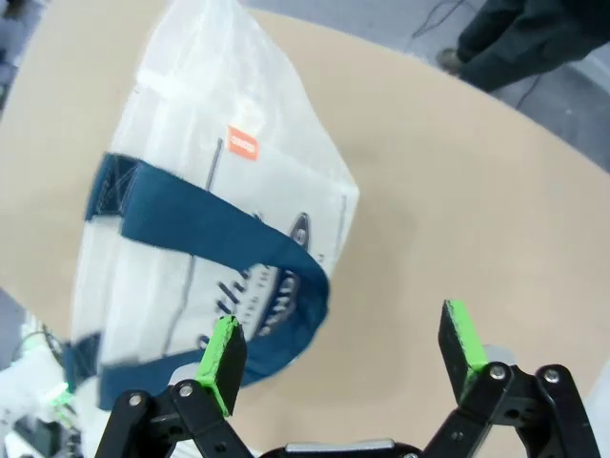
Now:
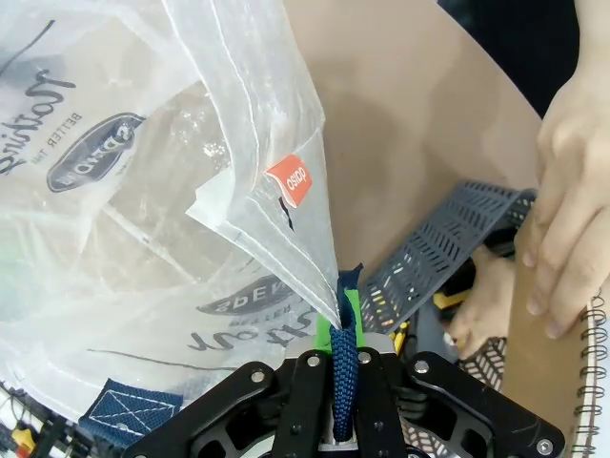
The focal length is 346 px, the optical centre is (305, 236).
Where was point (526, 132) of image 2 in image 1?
[523, 137]
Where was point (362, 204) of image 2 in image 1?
[403, 252]
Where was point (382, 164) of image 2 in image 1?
[409, 212]
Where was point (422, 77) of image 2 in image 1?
[417, 126]
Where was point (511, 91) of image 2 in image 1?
[496, 106]
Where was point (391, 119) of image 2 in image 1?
[403, 172]
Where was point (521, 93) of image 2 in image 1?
[506, 105]
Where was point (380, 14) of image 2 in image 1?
[364, 85]
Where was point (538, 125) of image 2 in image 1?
[531, 126]
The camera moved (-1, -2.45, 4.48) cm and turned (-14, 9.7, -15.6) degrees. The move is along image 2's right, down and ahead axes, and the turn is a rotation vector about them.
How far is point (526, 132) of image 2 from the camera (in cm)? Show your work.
Same point in image 1: (523, 137)
Lens distortion: too large to triangulate
Depth by eye ≈ 35.1 cm
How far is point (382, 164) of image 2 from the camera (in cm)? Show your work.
Same point in image 1: (409, 212)
Lens distortion: small
With the camera's turn undone = (409, 212) rotated by (14, -9.7, 15.6) degrees = (365, 149)
Disparity in x = 365 − 382 = -17 px
Pixels from centre = 365 − 305 = 60 px
Depth = (focal length × move right − pixels from centre × move ahead) / disparity = (346 × (-1) − 60 × 4.48) / (-17) = (-346 − 268.8) / (-17) = -614.8 / (-17) = 36.2 cm
